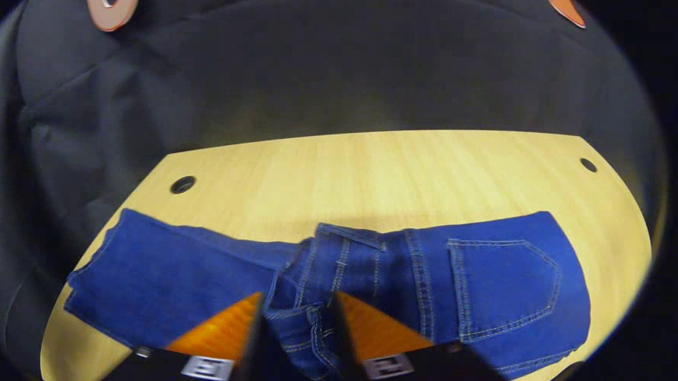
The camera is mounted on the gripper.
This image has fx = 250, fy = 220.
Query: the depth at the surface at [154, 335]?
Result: Approximately 15.8 centimetres.
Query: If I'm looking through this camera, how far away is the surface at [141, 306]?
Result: Approximately 18.6 centimetres.
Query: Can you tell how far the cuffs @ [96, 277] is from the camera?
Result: Approximately 20.4 centimetres.
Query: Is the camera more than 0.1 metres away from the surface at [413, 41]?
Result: Yep.
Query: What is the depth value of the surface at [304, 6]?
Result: Approximately 27.1 centimetres.
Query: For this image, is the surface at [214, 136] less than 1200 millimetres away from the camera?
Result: Yep.
